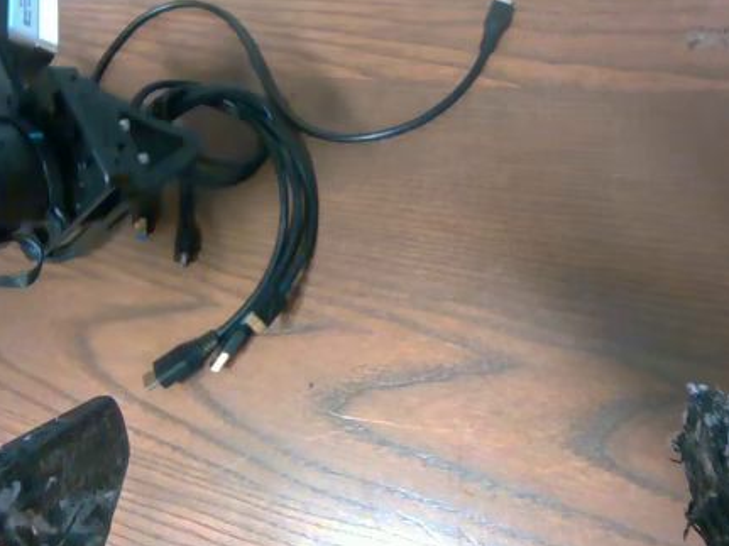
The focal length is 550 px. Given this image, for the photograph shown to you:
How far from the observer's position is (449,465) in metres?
0.287

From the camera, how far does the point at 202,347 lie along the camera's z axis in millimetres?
340

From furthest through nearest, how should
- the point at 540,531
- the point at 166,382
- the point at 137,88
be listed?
the point at 137,88
the point at 166,382
the point at 540,531

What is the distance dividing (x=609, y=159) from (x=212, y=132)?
0.278 meters

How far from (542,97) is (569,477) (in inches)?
8.99

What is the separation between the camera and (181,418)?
13.41 inches

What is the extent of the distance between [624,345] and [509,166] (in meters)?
0.126

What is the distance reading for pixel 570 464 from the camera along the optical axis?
10.66 inches

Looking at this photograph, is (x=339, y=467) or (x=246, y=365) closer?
(x=339, y=467)

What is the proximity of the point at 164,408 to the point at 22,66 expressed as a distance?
0.204 m

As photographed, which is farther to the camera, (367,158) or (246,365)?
(367,158)

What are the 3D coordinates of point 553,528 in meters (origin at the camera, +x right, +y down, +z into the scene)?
(0.092, 0.124, 0.264)

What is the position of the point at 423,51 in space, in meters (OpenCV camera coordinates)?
(0.042, -0.158, 0.384)

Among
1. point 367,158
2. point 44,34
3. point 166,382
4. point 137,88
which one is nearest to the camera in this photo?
point 44,34

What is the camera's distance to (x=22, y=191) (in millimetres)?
267

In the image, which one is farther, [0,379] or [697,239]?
[0,379]

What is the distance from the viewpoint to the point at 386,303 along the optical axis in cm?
32.8

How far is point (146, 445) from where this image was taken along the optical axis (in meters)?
0.341

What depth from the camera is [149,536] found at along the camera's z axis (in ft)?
1.054

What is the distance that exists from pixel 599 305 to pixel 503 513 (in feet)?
0.392

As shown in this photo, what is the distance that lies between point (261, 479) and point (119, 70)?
357mm

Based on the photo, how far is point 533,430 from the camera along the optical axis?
0.921 feet

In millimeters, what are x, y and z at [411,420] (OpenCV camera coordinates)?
(26, 80, 301)
